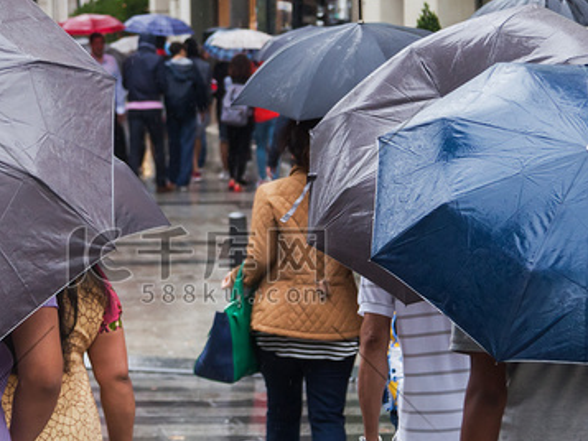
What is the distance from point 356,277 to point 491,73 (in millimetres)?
2672

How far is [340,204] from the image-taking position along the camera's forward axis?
460 centimetres

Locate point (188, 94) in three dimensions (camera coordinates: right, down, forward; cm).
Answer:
(-147, -175, 2202)

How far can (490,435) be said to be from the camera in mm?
3650

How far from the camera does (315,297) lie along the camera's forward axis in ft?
20.6

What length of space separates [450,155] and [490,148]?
0.09 meters

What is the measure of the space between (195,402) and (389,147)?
641cm

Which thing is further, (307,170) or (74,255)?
(307,170)

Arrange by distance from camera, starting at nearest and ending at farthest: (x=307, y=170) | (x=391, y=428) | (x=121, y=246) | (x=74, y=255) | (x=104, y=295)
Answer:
(x=74, y=255), (x=104, y=295), (x=307, y=170), (x=391, y=428), (x=121, y=246)

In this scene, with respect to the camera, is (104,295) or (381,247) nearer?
(381,247)

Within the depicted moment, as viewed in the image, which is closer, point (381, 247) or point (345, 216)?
point (381, 247)

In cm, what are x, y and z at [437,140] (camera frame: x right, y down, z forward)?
(32, -18, 357)

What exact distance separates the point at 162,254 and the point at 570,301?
13.6 meters

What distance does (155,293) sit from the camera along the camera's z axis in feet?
47.4

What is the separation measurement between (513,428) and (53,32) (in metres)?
1.38

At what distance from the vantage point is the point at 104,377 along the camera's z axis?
13.9 feet

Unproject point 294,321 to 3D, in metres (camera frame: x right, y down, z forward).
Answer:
(0.00, 0.40, 6.31)

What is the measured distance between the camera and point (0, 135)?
308 centimetres

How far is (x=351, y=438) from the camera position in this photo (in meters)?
8.62

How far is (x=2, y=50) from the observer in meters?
3.21

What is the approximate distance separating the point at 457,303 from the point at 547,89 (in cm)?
59

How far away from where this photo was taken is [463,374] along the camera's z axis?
4794 millimetres

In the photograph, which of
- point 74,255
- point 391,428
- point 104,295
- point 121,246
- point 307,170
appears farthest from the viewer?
point 121,246
